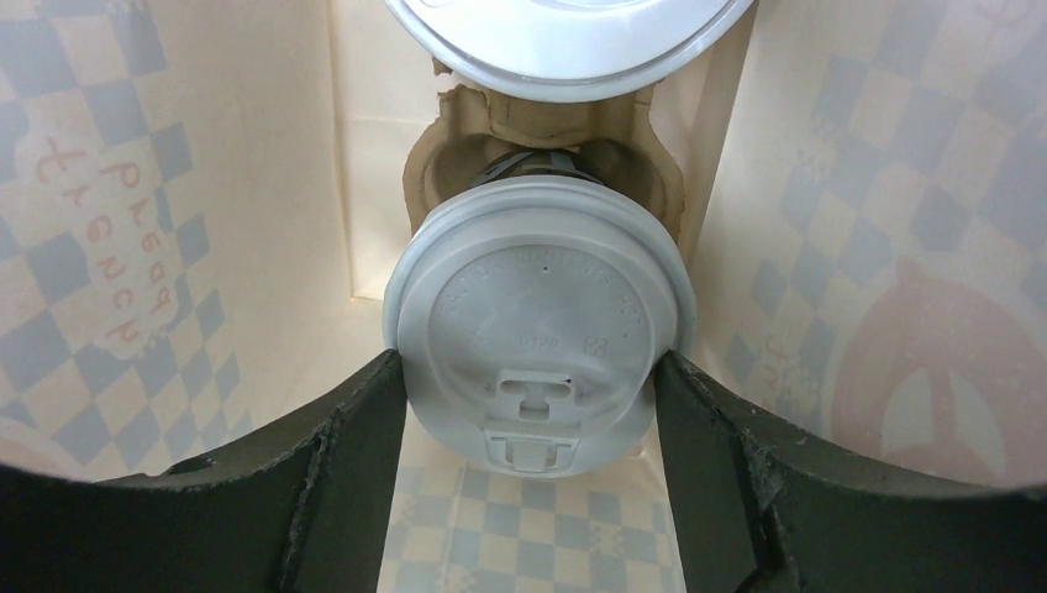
### Width of the white sip lid at column 540, row 297 please.
approx. 7.2cm

### What is the depth value of the white sip lid at column 540, row 297?
approx. 13.4cm

